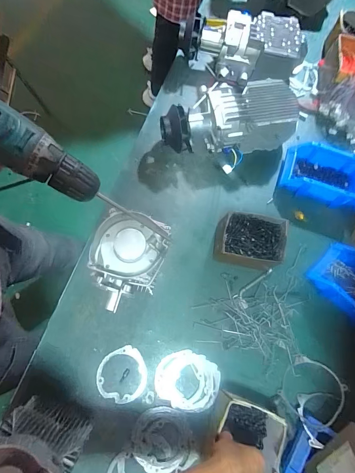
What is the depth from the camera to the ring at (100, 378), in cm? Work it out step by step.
Opposite edges: (124, 345), (124, 404)
Physical span parallel to the image plane ≈ 12.0 cm
Span in pixels = 404 - 345 = 59 px
Focal length ≈ 290 px
Depth = focal length * physical span / span in pixels = 290 * 12.0 / 59 = 59.0 cm
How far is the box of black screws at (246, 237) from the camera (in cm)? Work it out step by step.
Opposite edges: (213, 240), (287, 240)
Physical span parallel to the image plane ≈ 16.3 cm
Span in pixels = 287 - 213 = 74 px
Depth = focal length * physical span / span in pixels = 290 * 16.3 / 74 = 63.9 cm
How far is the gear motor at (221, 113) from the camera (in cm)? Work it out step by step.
Opposite edges: (159, 122), (299, 112)
Physical span parallel to the image plane ≈ 35.0 cm
Span in pixels = sqrt((299 - 159)^2 + (122 - 112)^2) = 140 px
Depth = focal length * physical span / span in pixels = 290 * 35.0 / 140 = 72.5 cm
